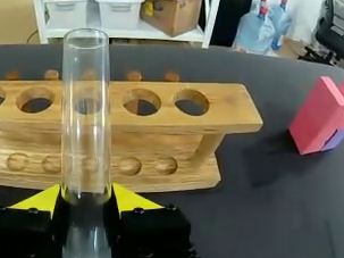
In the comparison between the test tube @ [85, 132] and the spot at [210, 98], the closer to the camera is the test tube @ [85, 132].
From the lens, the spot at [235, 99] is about 15.0 cm away.
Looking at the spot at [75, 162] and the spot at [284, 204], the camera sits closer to the spot at [75, 162].
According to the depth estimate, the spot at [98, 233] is 8.7 cm from the camera.
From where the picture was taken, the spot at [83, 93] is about 9.1 cm away.
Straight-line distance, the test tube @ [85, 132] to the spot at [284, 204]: 20.7 cm.
